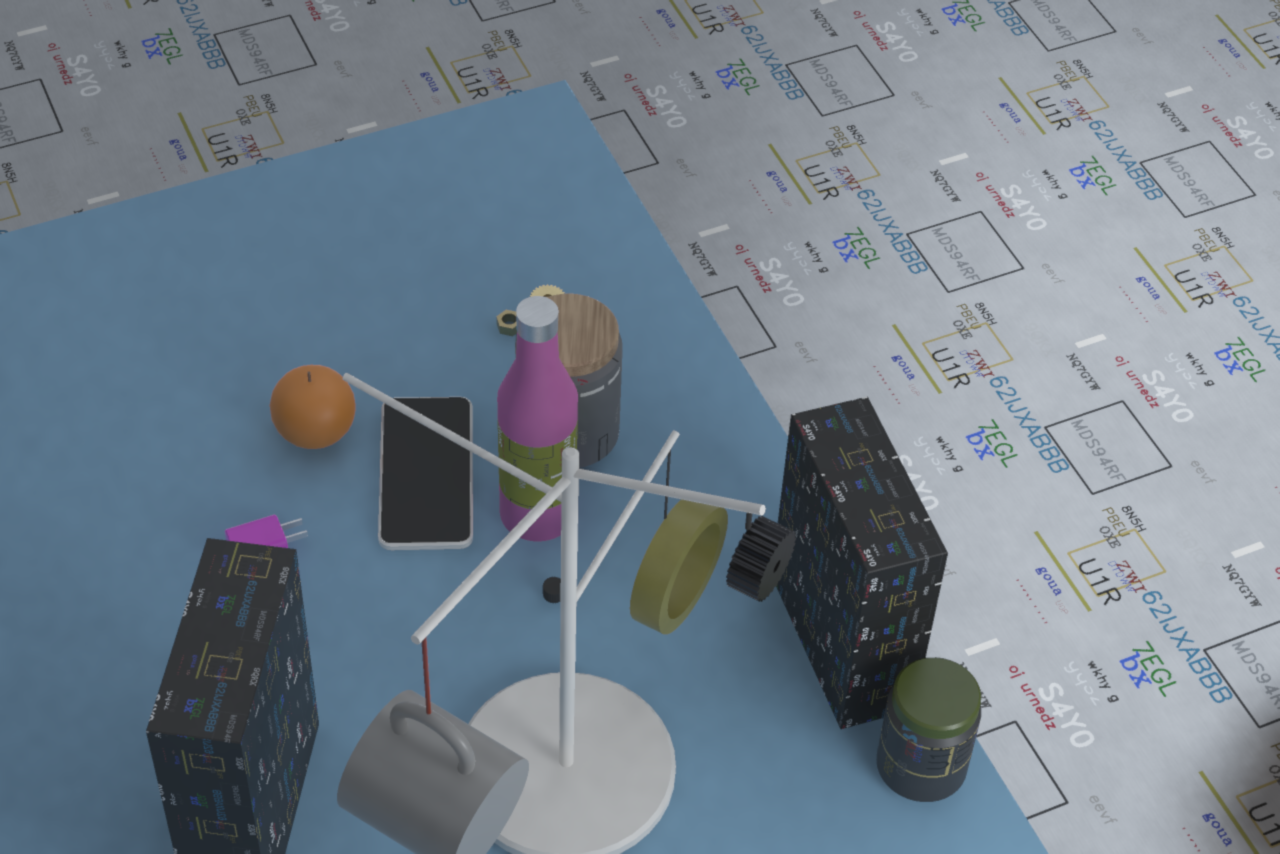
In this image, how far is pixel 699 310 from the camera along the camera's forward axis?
202.3 centimetres

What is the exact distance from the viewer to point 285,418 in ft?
6.145

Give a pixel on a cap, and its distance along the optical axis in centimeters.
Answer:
[552, 589], 181.6 centimeters

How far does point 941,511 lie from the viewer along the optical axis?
3.004 metres

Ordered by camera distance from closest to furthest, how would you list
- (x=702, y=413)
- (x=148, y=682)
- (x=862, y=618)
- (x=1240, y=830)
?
(x=862, y=618)
(x=148, y=682)
(x=702, y=413)
(x=1240, y=830)

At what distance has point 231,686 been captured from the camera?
1.511m

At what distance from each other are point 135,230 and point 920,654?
0.800m

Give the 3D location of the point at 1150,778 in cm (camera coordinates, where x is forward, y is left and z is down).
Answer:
(276.0, -59.0, 40.6)

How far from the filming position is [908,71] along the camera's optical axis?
139.30 inches

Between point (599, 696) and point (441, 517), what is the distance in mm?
209

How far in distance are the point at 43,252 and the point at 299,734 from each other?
0.586 meters

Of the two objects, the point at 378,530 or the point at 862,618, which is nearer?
the point at 862,618

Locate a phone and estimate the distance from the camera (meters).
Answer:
(426, 476), 1.887 meters

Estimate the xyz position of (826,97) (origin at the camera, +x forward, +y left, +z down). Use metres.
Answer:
(3.496, -0.273, -0.482)

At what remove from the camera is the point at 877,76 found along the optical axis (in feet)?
11.578

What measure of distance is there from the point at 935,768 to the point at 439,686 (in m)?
0.371

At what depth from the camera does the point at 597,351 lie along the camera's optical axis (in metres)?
1.820

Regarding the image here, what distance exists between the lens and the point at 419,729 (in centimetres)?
145.6

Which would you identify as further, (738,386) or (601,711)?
(738,386)
